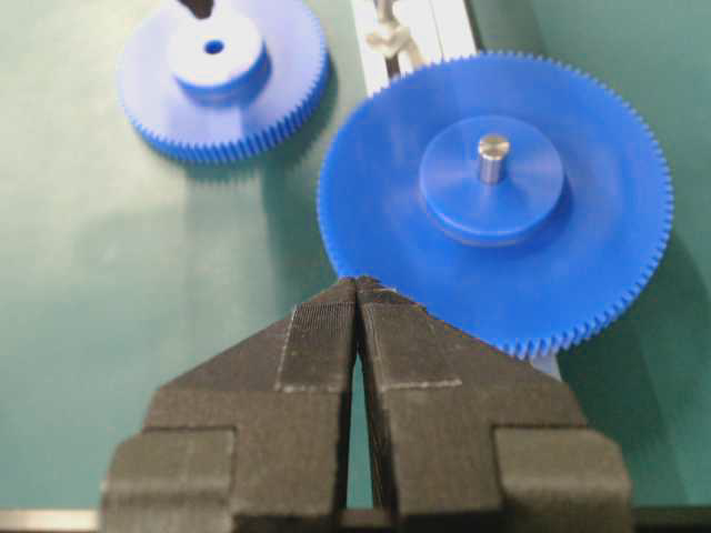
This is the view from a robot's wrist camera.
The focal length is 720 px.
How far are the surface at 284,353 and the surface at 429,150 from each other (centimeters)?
21.2 cm.
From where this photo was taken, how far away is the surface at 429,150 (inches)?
12.0 in.
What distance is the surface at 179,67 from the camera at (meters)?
0.388 m.
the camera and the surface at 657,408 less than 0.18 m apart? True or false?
False.
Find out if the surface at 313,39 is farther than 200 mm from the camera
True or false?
True.
